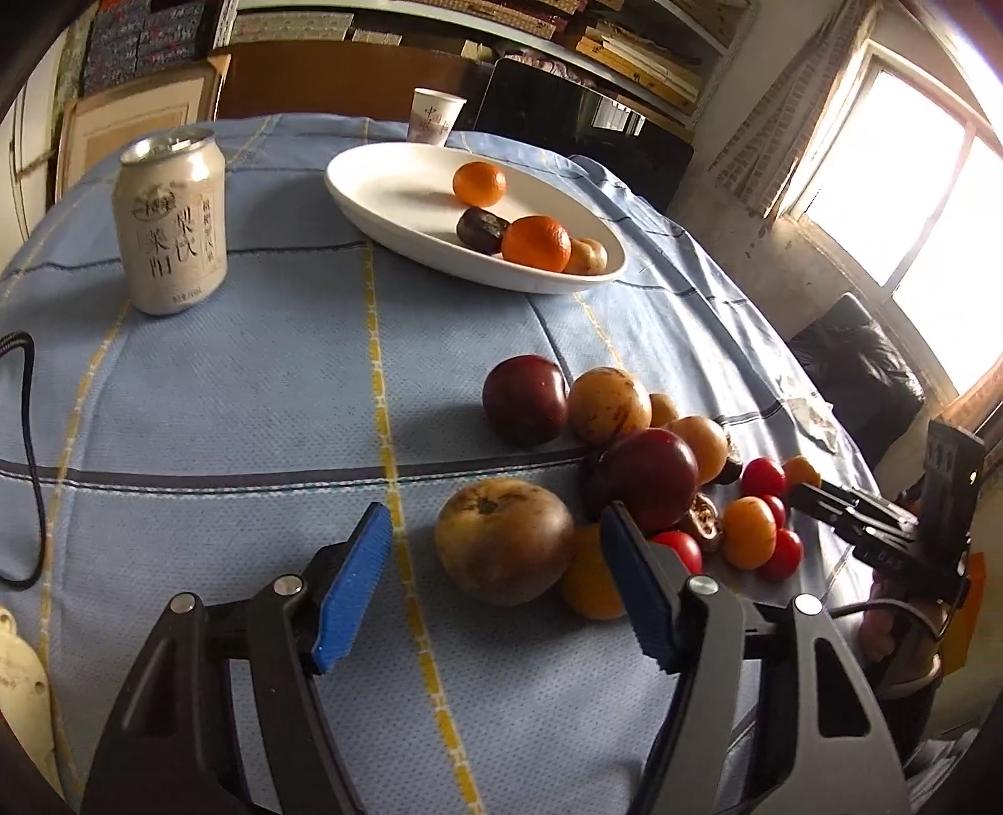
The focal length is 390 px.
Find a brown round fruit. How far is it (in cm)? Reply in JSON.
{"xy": [505, 541], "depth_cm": 10.5}
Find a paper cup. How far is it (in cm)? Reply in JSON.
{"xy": [436, 116], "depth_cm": 39.1}
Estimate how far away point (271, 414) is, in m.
0.144
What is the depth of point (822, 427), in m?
0.330
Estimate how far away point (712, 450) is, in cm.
17.1
